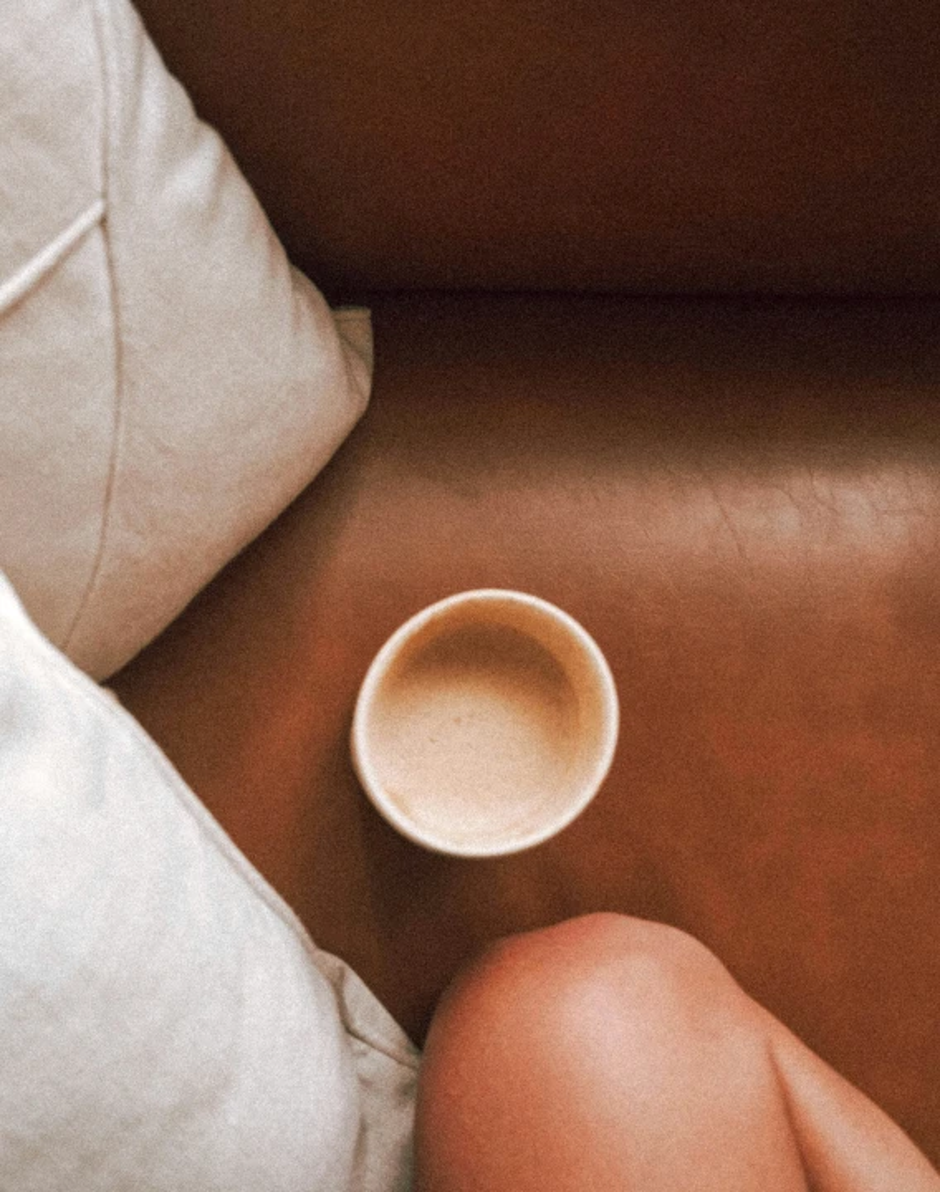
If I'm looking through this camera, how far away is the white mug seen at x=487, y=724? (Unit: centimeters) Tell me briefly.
44.4 cm, roughly.

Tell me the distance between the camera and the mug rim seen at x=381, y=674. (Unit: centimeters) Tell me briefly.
About 41.1 cm.

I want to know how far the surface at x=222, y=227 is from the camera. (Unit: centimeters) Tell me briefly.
Roughly 38.3 cm.

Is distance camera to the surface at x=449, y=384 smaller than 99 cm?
Yes

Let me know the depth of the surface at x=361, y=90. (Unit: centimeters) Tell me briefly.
Around 39.1 cm.

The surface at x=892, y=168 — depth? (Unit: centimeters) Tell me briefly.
I'd say 42.0 cm.

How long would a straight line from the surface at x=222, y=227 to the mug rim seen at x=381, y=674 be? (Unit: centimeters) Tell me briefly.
roughly 13.9 cm

